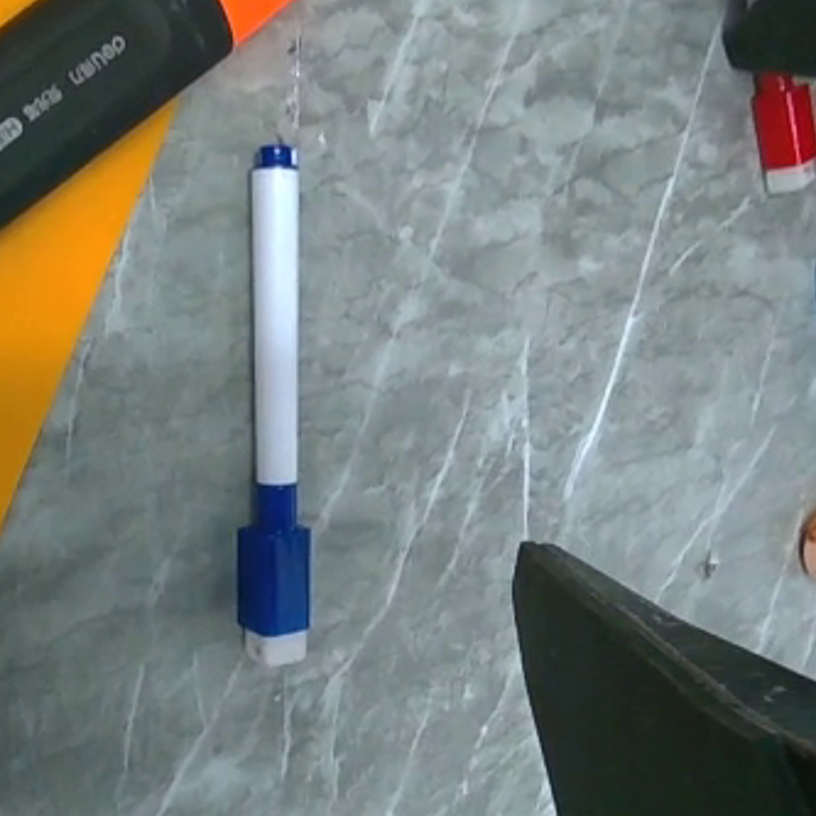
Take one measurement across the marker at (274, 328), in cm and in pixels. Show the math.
True size ≈ 11.1 cm
Edge pixels: (274, 145), (274, 665)
Size in the image = 665 - 145 = 520 px
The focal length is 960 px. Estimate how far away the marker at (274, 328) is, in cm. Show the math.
Distance from the camera = focal length * true size / size in the image = 960 * 11.1 / 520 = 20.5 cm
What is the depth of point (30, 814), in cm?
19.6
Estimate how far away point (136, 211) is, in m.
0.19
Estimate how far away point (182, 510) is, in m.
0.21
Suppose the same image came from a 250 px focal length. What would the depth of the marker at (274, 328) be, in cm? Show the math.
Distance from the camera = focal length * true size / size in the image = 250 * 11.1 / 520 = 5.3 cm
